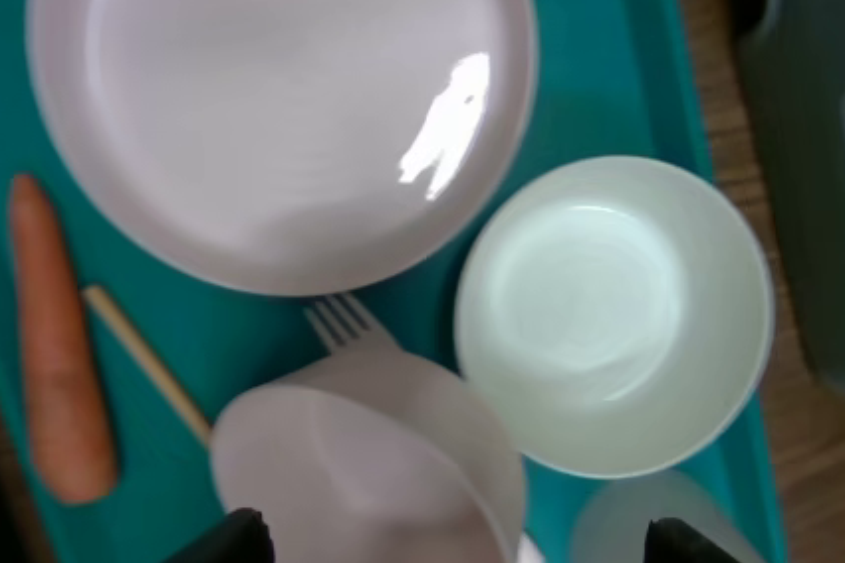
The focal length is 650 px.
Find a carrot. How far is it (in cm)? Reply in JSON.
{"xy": [68, 423], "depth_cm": 24.9}
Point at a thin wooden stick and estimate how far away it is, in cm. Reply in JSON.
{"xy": [98, 300], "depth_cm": 26.3}
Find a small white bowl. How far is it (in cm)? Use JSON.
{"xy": [613, 316], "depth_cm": 28.4}
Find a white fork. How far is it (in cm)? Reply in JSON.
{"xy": [346, 324], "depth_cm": 27.2}
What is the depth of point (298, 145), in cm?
26.1
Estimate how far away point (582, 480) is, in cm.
29.5
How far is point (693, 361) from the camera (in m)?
0.27
